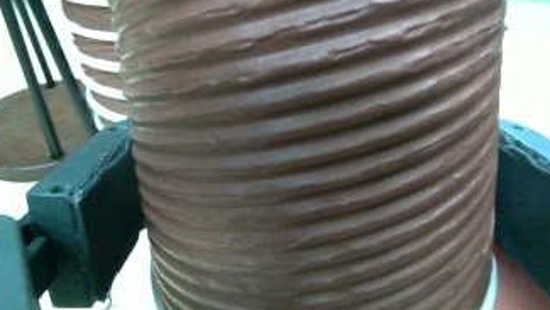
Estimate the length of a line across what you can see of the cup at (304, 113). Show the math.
Real size ≈ 6.2 cm
Opposite edges: (131, 113), (496, 113)
Size in pixels = 496 − 131 = 365 px
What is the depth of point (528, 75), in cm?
36.9
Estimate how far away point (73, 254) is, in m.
0.065
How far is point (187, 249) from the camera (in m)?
0.063
